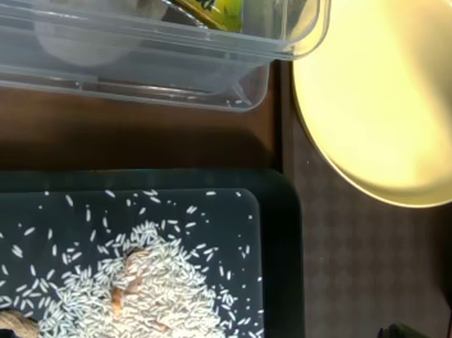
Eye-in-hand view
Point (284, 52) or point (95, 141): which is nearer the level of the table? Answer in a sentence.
Point (95, 141) is lower.
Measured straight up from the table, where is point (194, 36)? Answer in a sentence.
Its height is 101mm.
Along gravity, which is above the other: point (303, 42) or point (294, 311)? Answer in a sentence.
Point (303, 42) is higher.
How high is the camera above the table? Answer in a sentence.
The camera is at 267mm.
